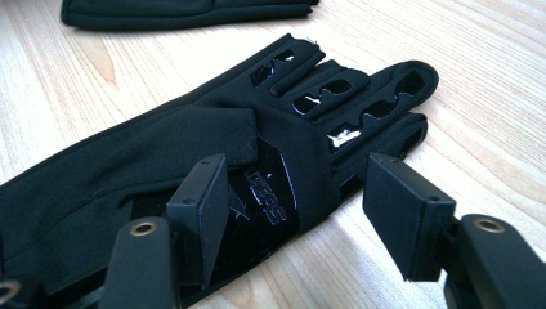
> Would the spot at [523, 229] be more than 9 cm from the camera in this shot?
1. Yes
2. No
1
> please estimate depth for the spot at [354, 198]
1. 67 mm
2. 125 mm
2
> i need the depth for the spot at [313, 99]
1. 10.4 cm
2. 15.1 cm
2
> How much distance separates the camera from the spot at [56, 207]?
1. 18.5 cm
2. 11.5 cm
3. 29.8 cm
2
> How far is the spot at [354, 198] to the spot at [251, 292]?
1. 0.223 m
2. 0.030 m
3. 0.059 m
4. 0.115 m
3
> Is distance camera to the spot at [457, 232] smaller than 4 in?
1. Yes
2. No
1
